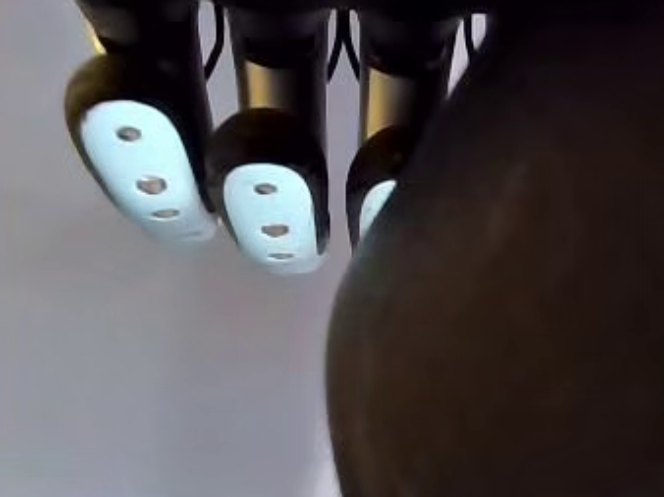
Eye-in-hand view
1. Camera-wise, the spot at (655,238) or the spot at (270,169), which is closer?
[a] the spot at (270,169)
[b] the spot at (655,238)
[b] the spot at (655,238)
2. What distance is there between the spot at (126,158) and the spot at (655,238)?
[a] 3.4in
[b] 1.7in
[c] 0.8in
[a] 3.4in
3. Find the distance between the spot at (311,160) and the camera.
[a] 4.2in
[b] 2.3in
[a] 4.2in
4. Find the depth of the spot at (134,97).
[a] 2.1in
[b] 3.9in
[b] 3.9in
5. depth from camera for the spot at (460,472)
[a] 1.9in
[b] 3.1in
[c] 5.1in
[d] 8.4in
[b] 3.1in
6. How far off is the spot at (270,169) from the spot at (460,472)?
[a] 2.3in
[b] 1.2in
[a] 2.3in
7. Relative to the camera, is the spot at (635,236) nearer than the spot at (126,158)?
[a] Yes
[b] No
[a] Yes
